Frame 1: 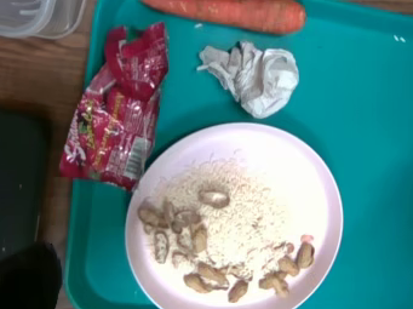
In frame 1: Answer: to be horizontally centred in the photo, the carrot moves left.
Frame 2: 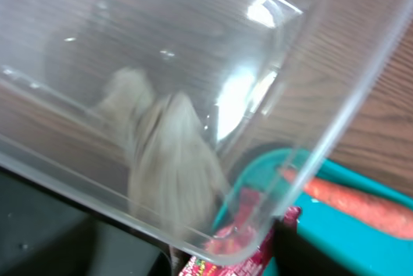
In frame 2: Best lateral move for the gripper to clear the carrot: left.
